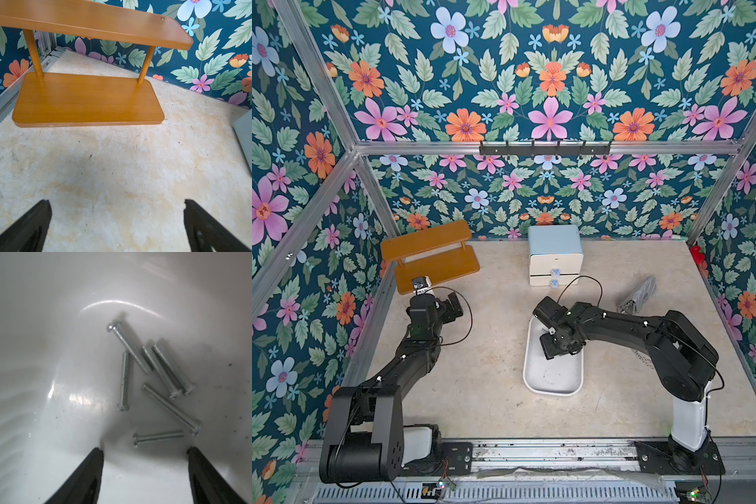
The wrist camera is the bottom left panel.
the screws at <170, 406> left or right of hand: right
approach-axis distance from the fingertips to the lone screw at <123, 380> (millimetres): 11
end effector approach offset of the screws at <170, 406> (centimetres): 0.8
